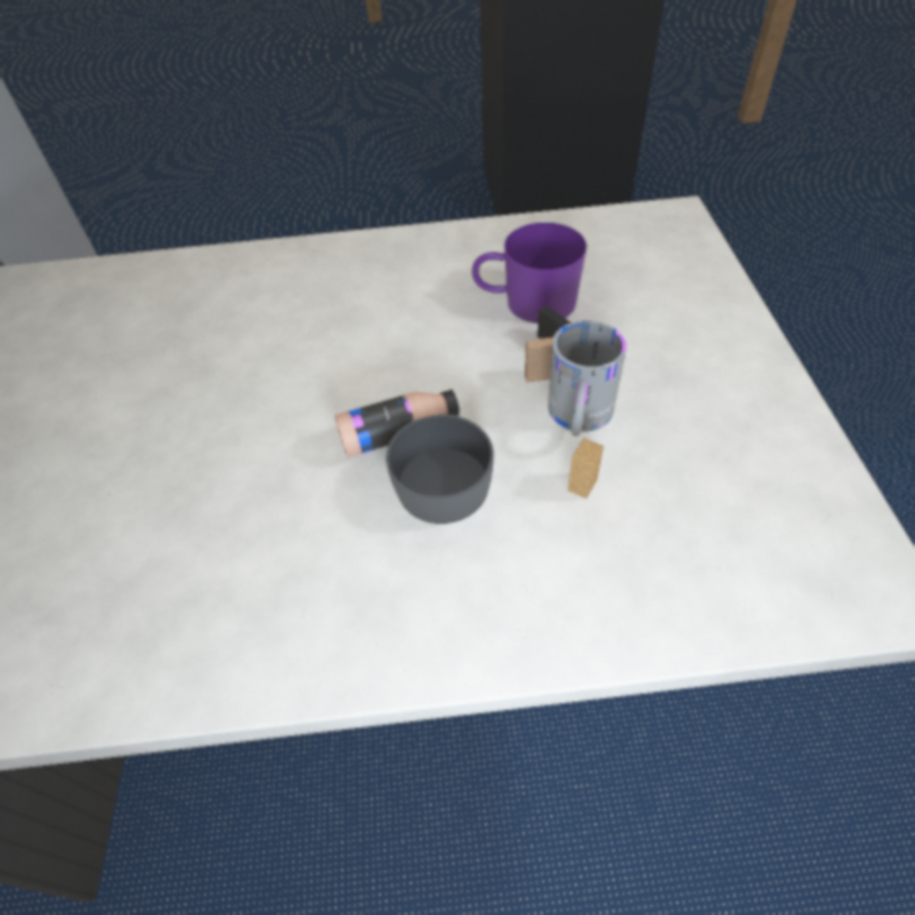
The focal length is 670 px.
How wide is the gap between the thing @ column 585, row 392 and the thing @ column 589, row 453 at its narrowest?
approximately 0.7 inches

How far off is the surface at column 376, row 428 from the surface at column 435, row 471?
approximately 2.9 inches

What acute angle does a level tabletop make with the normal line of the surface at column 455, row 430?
approximately 4°

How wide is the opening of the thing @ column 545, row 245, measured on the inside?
approximately 3.8 inches

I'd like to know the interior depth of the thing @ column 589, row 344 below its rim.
approximately 3.4 inches

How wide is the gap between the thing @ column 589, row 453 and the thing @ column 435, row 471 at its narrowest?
approximately 2.9 inches

